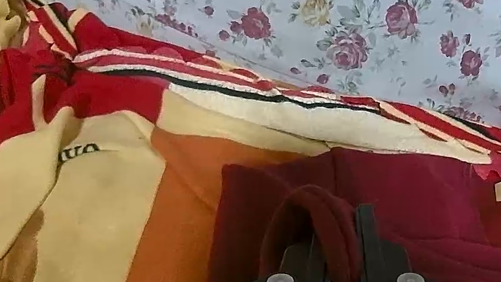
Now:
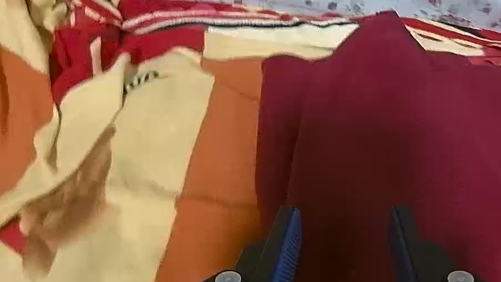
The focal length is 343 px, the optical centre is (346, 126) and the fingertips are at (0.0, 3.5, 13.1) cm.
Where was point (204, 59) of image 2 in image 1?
[157, 131]
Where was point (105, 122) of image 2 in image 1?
[34, 202]
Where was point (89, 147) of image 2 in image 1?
[17, 229]
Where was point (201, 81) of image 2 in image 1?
[149, 165]
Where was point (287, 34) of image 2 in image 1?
[262, 111]
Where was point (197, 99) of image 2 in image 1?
[142, 191]
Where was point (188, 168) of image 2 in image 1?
out of view
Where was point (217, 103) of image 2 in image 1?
[164, 204]
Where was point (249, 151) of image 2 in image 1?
out of view
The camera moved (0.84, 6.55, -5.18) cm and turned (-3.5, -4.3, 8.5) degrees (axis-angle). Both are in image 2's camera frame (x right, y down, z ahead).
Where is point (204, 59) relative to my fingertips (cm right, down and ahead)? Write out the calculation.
Match in image 1: (157, 131)
Lens distortion: too large to triangulate
Estimated depth ≈ 27.0 cm
Right of the camera ≈ -12.1 cm
Down from the camera ≈ -5.7 cm
From the fingertips = (right, down, depth) − fingertips = (-12.1, -5.7, 27.0) − (0.0, 3.5, 13.1) = (-12.1, -9.2, 13.9) cm
Between the fingers? no
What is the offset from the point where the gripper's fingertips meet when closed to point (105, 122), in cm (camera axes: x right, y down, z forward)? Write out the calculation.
Match in image 1: (34, 202)
Lens distortion: too large to triangulate
Estimated depth ≈ 20.5 cm
Right of the camera ≈ -17.6 cm
Down from the camera ≈ -0.3 cm
From the fingertips = (right, down, depth) − fingertips = (-17.6, -0.3, 20.5) − (0.0, 3.5, 13.1) = (-17.6, -3.8, 7.4) cm
Between the fingers? no
